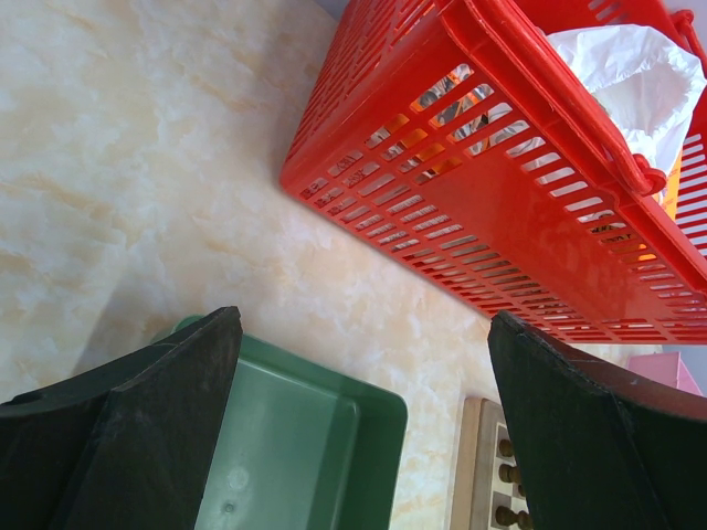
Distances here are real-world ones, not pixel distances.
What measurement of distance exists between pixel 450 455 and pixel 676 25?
49.0 cm

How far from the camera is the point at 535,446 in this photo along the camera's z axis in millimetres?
108

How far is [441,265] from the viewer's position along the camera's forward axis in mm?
408

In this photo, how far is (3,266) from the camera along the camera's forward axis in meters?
0.24

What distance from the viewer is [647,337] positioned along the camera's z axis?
417 millimetres

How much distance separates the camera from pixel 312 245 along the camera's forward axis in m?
0.38

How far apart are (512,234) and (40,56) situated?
34.8 cm

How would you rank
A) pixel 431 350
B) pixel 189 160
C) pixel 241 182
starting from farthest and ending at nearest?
pixel 431 350
pixel 241 182
pixel 189 160

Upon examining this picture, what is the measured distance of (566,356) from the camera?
10.0cm

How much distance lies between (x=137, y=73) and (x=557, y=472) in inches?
14.21

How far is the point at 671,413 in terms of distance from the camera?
6.4cm

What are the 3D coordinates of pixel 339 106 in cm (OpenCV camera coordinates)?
(-1.3, -10.5, 28.4)

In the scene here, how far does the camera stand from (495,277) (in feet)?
1.31

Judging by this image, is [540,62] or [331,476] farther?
[331,476]

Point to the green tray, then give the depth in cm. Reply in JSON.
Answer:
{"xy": [376, 406], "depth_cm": 34.4}

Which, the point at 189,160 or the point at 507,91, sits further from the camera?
the point at 189,160

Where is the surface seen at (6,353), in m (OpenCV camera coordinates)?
(-0.194, 0.049, 0.235)

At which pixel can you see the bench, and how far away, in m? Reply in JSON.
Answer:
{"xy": [133, 166], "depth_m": 0.301}

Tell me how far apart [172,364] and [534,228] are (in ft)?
0.90
